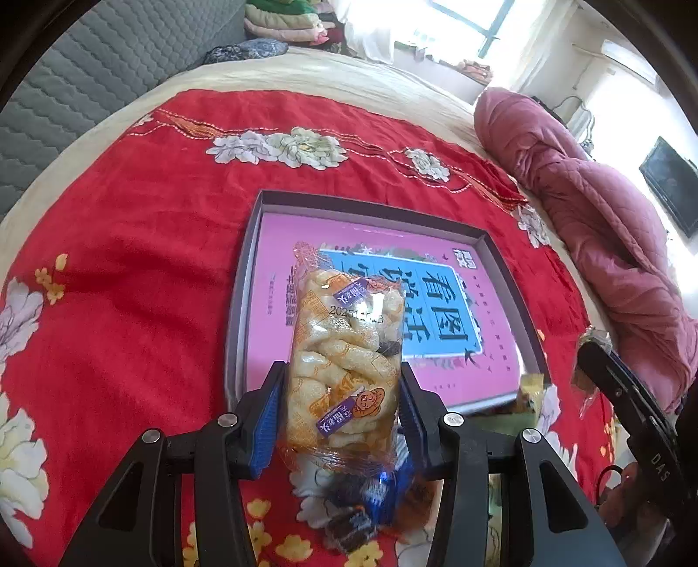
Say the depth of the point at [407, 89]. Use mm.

854 millimeters

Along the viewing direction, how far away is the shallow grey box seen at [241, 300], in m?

0.195 meters

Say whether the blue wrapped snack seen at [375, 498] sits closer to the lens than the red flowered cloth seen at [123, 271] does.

yes

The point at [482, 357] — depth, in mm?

245 millimeters

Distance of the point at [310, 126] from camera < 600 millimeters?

yes

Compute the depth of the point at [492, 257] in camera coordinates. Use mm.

319 millimeters

